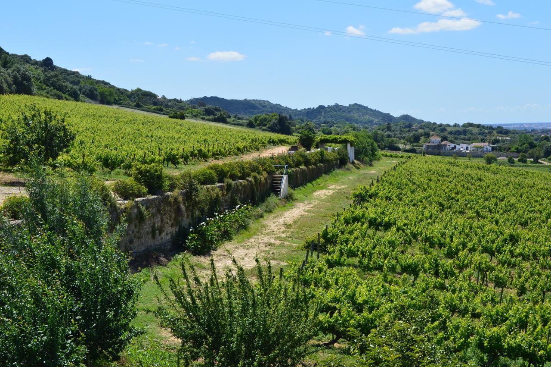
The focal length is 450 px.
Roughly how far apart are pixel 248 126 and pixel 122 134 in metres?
45.8

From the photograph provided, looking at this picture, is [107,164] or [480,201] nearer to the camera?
[107,164]

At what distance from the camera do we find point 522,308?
1102 centimetres

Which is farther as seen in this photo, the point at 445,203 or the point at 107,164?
the point at 445,203

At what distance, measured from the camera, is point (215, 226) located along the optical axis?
61.4 feet

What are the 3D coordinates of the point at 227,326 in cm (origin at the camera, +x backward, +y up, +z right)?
(-717, -230, -77)

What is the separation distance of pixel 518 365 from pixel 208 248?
11175 mm

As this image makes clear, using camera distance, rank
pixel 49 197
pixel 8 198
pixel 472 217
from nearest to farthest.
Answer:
1. pixel 49 197
2. pixel 8 198
3. pixel 472 217

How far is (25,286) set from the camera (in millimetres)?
6664

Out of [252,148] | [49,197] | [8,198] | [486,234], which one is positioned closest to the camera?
[49,197]

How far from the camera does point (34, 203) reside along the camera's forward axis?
9.62m

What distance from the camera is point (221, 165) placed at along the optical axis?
880 inches

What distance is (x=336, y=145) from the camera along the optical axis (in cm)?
4753

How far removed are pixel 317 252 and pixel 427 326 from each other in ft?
22.2

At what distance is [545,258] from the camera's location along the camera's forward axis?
54.6 feet

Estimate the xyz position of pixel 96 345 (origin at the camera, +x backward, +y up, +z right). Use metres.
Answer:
(-7.67, -2.77, -3.07)

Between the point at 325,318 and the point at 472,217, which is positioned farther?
the point at 472,217

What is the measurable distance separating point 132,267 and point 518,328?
1104cm

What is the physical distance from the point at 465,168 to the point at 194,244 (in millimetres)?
36167

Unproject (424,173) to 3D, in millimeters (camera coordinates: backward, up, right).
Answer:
(-37438, 830, 12507)

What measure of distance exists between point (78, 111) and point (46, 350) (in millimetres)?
35008

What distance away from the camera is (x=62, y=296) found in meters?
7.16

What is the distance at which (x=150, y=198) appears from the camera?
16.1m
